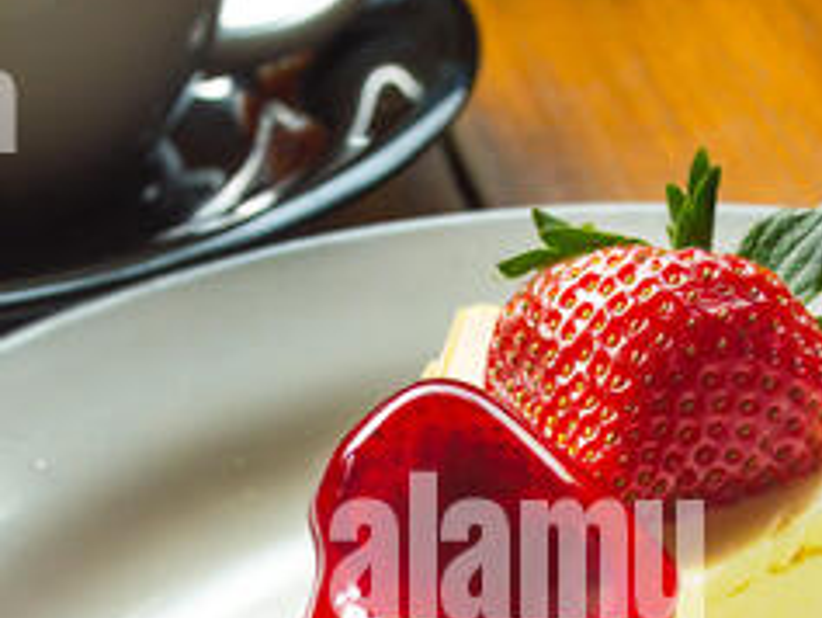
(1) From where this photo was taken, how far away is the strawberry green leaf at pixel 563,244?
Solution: 42.3 centimetres
